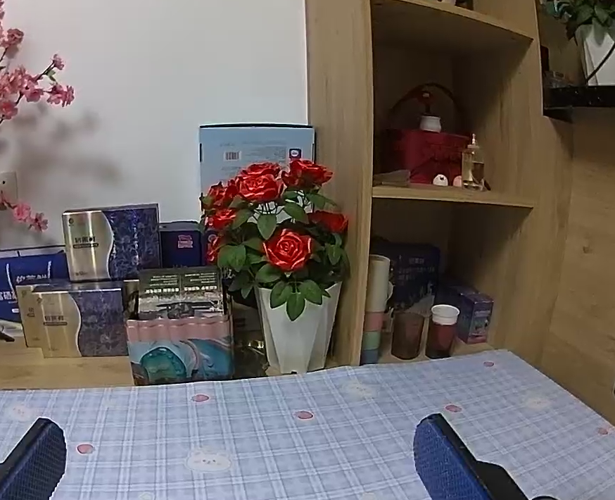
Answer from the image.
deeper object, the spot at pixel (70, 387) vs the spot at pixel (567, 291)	the spot at pixel (567, 291)
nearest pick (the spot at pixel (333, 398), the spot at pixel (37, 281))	the spot at pixel (333, 398)
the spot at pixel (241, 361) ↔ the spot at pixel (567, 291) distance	79.6 centimetres
